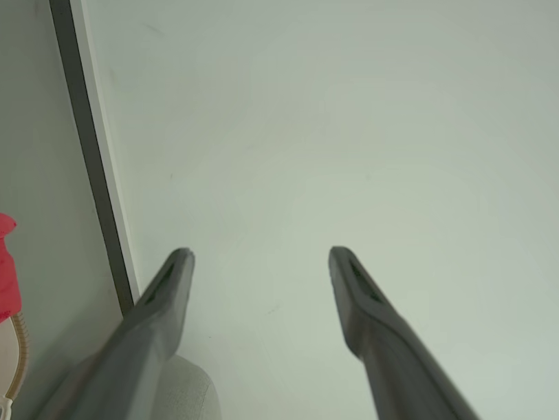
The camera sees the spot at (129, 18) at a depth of 60.5 cm.
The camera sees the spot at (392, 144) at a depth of 66.8 cm.
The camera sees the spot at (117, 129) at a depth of 69.4 cm.
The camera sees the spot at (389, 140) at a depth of 66.5 cm.
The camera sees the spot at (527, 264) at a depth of 75.6 cm.
